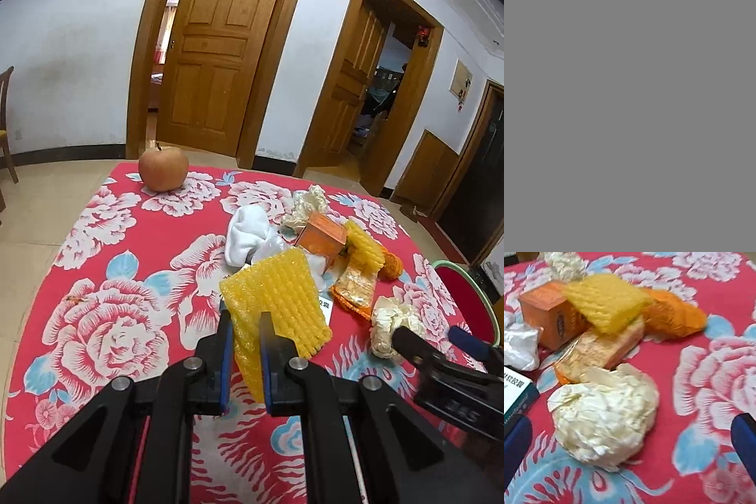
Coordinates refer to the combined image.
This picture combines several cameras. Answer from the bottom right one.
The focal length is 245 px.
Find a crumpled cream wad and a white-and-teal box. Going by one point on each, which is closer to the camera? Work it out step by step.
Crumpled cream wad: pixel (608, 416), depth ≈ 12.6 cm
White-and-teal box: pixel (510, 391), depth ≈ 16.9 cm
Comparison: 12.6 < 16.9
Answer: crumpled cream wad
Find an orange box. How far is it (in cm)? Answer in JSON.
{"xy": [550, 316], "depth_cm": 19.4}
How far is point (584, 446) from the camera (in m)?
0.12
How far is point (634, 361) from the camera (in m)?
0.21
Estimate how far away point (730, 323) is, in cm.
23.2
